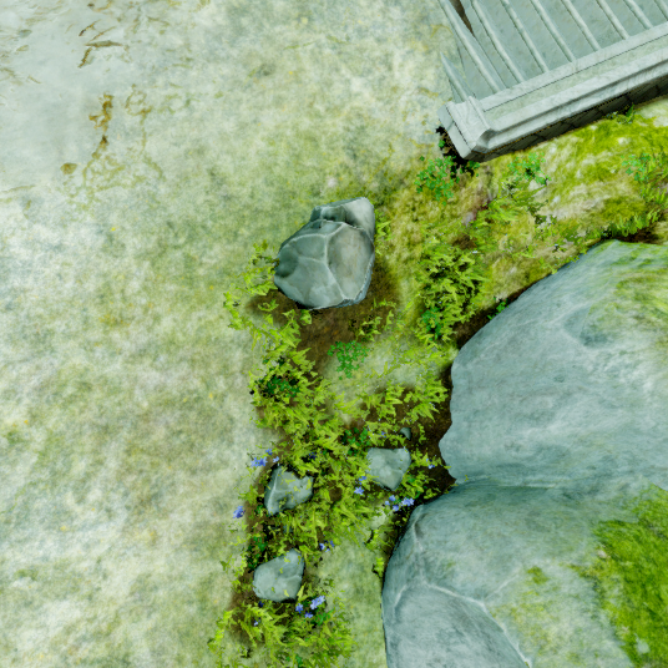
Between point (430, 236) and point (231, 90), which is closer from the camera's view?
point (231, 90)

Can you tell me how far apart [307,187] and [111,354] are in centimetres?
299

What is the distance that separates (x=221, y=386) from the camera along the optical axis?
15.5ft

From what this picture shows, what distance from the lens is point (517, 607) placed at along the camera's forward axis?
367cm

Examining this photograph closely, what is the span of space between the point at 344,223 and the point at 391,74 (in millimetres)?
2506

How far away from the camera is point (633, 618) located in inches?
140

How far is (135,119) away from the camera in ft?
14.3

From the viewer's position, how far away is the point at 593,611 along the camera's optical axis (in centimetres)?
359

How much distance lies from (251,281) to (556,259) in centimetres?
445

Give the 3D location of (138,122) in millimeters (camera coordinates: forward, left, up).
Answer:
(4379, 2168, 2329)

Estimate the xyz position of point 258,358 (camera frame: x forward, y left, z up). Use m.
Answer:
(4.90, 0.95, -0.31)

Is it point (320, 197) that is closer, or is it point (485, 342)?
point (320, 197)

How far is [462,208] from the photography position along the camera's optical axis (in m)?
5.67

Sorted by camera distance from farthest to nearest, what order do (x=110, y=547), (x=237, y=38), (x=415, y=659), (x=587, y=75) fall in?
(x=587, y=75)
(x=237, y=38)
(x=415, y=659)
(x=110, y=547)

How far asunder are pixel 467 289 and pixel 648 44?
395 cm

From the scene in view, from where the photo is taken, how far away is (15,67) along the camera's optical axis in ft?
13.5

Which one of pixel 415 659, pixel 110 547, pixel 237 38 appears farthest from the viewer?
pixel 237 38

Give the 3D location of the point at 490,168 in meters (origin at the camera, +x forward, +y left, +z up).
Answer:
(5.71, -2.15, 2.28)

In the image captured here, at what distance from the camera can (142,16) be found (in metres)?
4.52

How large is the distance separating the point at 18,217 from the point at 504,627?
6171 mm

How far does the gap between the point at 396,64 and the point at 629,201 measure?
381 cm

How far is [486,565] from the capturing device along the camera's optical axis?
3.97m

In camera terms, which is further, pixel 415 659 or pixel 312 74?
pixel 312 74
